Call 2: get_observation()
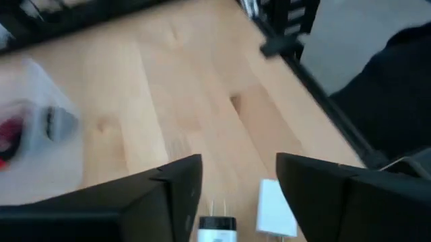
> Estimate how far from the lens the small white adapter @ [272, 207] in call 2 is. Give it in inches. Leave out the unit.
7.1
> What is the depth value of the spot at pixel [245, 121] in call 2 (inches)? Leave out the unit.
9.8
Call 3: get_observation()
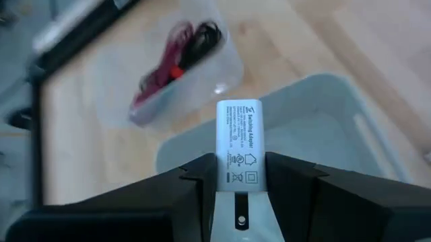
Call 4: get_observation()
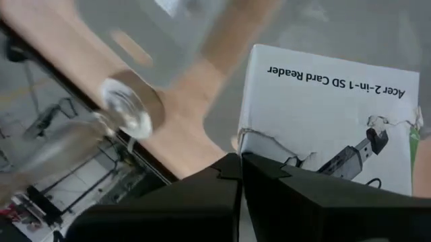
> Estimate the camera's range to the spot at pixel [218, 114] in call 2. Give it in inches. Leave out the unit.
10.1
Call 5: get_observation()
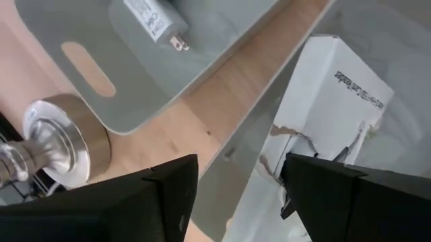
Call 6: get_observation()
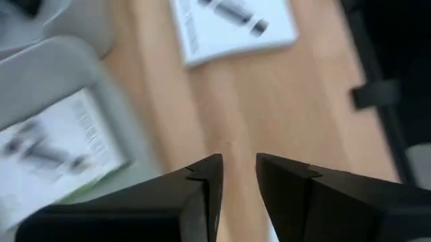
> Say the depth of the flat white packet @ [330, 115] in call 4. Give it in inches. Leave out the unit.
4.1
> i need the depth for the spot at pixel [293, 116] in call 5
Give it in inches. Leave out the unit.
4.0
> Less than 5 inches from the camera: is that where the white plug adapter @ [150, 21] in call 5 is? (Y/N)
N.
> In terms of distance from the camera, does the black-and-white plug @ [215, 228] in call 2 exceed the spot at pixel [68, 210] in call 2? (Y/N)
Y.
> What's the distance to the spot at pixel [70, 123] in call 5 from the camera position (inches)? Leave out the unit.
10.2
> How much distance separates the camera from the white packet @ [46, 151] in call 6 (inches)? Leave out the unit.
8.0
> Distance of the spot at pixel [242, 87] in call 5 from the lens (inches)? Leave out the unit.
7.6
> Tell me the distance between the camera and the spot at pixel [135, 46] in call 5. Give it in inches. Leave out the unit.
8.5
